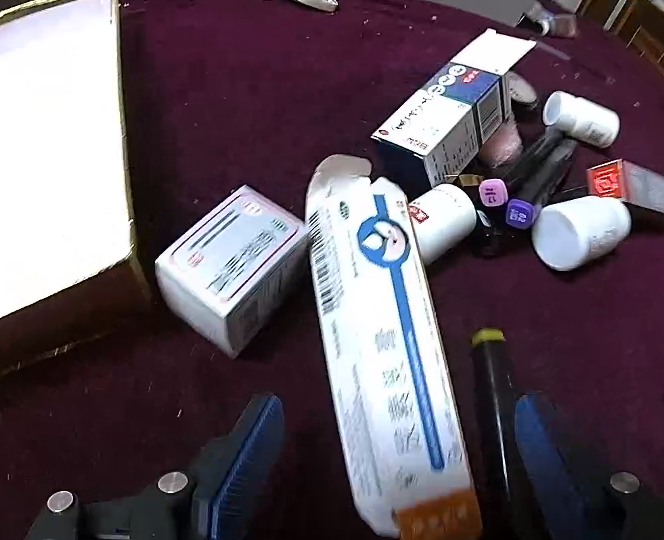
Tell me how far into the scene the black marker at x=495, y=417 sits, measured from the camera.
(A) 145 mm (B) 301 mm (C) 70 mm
A

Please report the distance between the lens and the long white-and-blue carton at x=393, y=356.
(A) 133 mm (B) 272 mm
A

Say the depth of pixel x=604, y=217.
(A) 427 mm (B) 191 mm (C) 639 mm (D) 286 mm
B

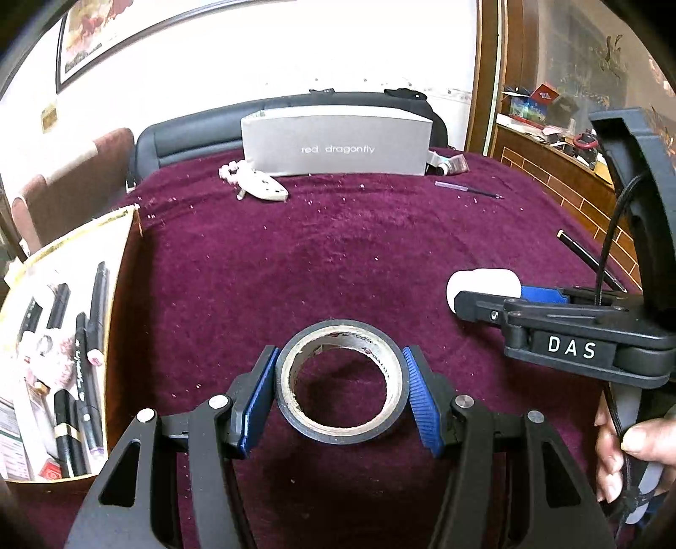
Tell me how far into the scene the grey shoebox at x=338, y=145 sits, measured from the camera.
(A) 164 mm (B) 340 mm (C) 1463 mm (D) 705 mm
B

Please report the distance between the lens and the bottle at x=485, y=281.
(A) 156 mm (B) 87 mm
A

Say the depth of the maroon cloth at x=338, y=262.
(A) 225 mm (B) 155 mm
A

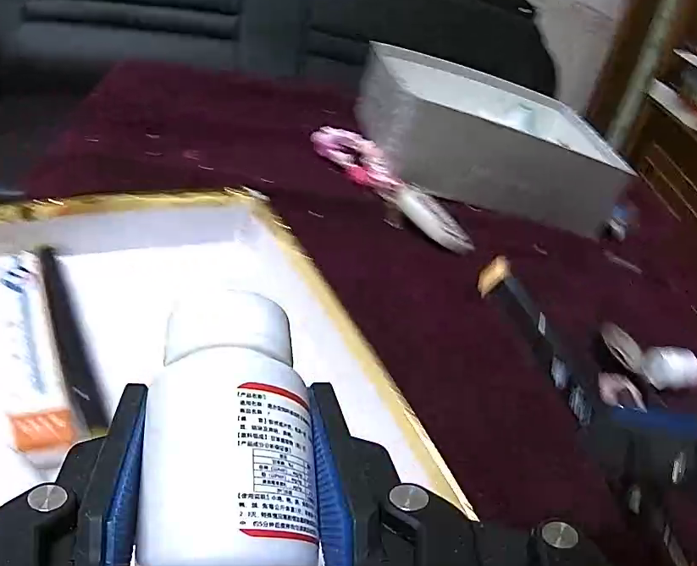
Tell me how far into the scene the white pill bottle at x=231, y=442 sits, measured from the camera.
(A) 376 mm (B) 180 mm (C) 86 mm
C

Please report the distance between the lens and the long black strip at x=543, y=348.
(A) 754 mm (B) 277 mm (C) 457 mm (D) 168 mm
D

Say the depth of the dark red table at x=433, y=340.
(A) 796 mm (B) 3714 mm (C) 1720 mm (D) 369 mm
D

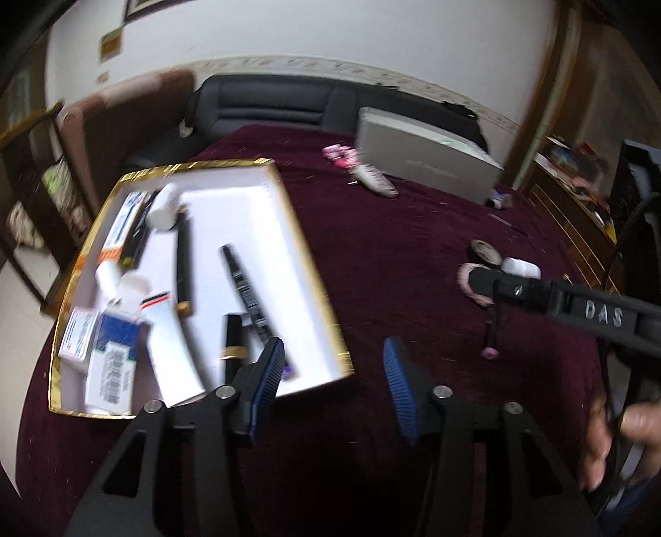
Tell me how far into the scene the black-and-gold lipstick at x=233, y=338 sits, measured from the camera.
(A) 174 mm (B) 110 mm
A

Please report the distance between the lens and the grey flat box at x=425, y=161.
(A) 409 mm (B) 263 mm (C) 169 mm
A

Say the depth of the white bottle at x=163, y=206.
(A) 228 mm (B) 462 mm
A

